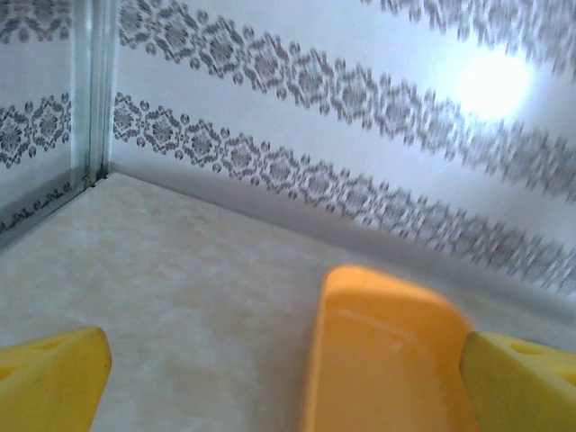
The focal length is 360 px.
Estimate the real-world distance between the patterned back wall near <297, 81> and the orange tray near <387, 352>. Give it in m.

It's about 0.339 meters.

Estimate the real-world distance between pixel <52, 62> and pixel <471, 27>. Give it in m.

It's about 0.485 meters.

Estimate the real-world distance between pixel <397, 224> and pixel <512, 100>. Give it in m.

It's about 0.214 meters.

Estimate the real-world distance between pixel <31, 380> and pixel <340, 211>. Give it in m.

It's about 0.487 meters.

